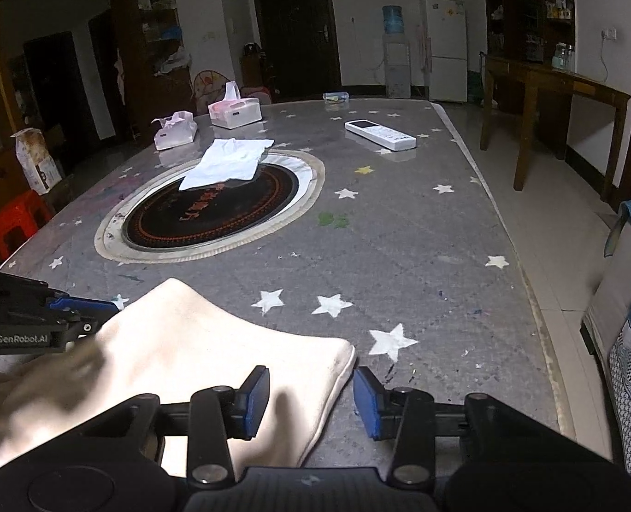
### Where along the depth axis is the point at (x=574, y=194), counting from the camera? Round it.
about 1.8 m

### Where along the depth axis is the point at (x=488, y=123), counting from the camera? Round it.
about 2.3 m

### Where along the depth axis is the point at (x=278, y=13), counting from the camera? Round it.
about 3.8 m

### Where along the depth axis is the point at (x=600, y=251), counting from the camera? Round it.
about 1.3 m

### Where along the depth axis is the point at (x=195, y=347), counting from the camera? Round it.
about 0.2 m

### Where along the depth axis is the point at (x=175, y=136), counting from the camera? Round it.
about 0.7 m

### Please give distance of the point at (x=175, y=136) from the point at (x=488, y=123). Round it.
about 2.5 m

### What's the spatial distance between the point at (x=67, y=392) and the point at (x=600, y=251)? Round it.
about 2.0 m

